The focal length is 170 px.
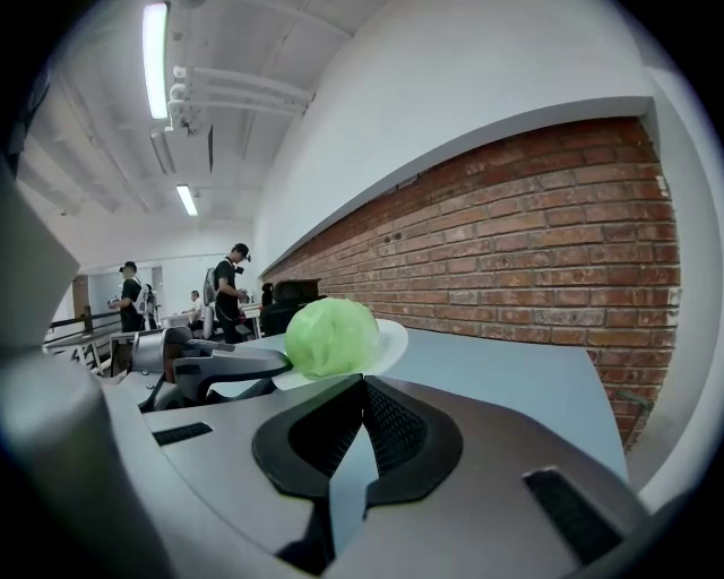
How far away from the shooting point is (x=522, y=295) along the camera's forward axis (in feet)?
1.362

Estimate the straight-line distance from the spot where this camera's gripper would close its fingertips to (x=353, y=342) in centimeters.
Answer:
2.7

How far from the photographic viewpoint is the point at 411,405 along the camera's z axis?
0.070 metres

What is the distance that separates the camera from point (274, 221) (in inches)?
81.54

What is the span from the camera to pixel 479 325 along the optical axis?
0.529 metres

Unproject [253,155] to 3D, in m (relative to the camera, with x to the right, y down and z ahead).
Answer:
(-1.672, -2.056, 1.922)

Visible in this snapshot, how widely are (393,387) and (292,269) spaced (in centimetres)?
217.0

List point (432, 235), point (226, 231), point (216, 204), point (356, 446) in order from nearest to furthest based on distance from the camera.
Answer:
point (356, 446)
point (432, 235)
point (216, 204)
point (226, 231)

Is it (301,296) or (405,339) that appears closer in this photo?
(405,339)

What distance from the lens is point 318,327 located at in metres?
0.129

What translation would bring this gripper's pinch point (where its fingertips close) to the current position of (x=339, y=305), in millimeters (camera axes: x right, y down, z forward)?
(-13, -40, 37)

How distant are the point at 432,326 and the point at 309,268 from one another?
129.0 centimetres

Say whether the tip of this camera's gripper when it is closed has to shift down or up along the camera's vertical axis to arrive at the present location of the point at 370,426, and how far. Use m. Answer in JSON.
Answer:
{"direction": "down", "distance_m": 0.034}

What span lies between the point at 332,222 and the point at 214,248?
14.022 feet

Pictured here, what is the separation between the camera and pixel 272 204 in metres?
2.147

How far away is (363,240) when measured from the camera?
959mm

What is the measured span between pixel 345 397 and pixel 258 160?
3.328 meters

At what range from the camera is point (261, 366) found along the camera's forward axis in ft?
0.431

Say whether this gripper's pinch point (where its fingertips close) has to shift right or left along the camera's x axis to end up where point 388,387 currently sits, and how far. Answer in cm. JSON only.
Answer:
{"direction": "right", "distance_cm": 2.1}

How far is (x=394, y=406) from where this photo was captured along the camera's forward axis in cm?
7.5

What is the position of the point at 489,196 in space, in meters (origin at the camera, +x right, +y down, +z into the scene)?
(0.418, -0.314, 0.450)

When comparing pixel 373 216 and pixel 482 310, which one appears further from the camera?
pixel 373 216

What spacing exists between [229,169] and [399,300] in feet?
11.117

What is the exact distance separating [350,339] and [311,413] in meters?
0.069

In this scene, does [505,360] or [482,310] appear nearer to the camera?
[505,360]

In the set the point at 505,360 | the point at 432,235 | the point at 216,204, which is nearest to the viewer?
the point at 505,360

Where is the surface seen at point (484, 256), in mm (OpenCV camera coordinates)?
(406, -115, 497)
